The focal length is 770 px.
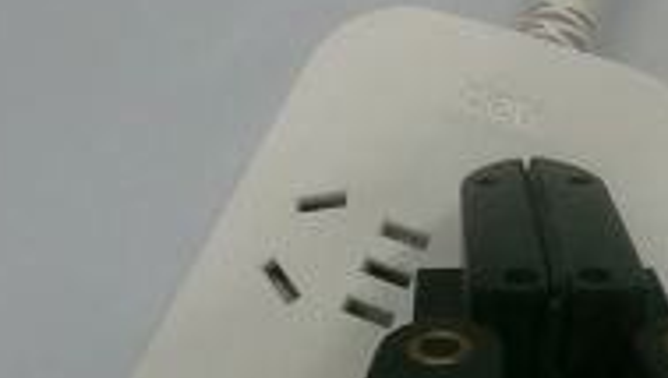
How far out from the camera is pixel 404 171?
0.125 meters

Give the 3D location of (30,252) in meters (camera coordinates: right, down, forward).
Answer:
(-0.062, 0.014, 0.172)

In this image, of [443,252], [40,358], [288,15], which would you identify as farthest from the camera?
[288,15]

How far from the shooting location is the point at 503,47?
0.131 metres

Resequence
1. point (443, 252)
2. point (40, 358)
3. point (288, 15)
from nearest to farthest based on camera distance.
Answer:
point (443, 252) → point (40, 358) → point (288, 15)

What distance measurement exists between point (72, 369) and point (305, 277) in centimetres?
6.2

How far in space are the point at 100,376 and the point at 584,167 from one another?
100 mm

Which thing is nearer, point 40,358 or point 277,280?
point 277,280

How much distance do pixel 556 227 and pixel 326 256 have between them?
1.67 inches

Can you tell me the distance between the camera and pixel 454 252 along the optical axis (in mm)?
116

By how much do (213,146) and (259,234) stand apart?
0.051 meters

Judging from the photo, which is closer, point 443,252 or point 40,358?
point 443,252

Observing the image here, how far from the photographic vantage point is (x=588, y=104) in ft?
0.400

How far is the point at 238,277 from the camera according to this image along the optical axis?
0.408 feet

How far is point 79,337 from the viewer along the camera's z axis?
160mm

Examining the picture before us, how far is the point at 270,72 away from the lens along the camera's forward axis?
17.9 centimetres

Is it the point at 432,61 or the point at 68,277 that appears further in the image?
the point at 68,277

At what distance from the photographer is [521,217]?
94 millimetres

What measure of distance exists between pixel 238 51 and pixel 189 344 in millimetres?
84

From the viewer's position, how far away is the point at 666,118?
0.117 m

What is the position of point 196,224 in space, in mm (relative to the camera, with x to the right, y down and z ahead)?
(-27, 8, 165)

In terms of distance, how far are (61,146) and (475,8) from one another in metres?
0.096

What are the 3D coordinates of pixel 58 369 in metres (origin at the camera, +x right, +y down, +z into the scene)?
(-0.052, 0.035, 0.157)
